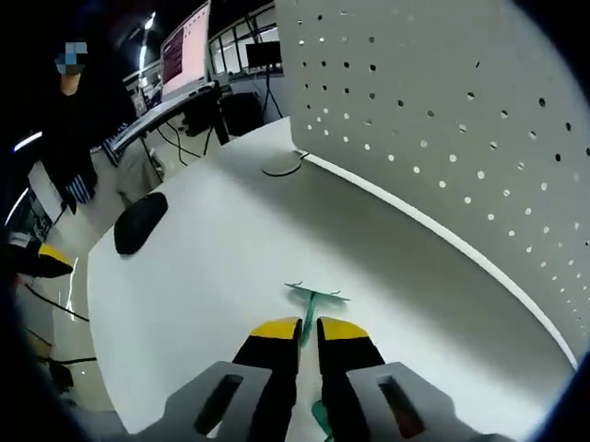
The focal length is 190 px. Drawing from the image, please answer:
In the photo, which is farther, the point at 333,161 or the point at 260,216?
the point at 333,161

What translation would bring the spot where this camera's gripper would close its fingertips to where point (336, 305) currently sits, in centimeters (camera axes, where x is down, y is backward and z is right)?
(0.0, -0.1, 1.0)

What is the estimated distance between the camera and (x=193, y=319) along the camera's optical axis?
123mm

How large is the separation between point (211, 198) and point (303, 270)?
14.9cm

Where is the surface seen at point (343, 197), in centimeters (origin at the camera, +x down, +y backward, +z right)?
(-3.0, -19.8, 3.8)

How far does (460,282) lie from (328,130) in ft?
0.650

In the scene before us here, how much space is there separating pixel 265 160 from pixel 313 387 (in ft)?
0.859

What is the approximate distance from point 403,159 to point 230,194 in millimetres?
189

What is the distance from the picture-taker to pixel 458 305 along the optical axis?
112 mm

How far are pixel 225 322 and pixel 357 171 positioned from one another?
18.9 cm

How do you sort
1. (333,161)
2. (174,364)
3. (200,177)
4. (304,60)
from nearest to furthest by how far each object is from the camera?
(174,364), (304,60), (333,161), (200,177)

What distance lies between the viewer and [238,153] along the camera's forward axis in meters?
0.285

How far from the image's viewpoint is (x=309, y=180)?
0.724 ft

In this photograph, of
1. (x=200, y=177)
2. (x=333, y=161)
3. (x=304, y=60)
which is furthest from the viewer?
(x=200, y=177)

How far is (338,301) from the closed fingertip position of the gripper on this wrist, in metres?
0.012

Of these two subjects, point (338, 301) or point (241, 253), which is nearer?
point (338, 301)

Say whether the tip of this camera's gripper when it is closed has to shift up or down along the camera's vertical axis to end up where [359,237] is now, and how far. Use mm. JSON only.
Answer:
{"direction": "up", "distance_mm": 46}

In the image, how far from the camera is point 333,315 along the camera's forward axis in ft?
0.406

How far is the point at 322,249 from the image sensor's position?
0.525ft

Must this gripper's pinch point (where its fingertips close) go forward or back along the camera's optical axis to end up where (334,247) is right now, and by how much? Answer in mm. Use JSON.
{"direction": "forward", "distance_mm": 32}

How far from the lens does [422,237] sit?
0.158m

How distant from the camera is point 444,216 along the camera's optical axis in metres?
0.145

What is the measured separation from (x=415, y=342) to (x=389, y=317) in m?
0.028

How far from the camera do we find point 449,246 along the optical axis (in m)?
0.148

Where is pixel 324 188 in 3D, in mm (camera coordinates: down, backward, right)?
(-41, -209, 19)

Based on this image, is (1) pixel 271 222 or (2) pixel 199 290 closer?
(2) pixel 199 290

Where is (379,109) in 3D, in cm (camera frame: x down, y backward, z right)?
(-9.8, -13.3, 6.0)
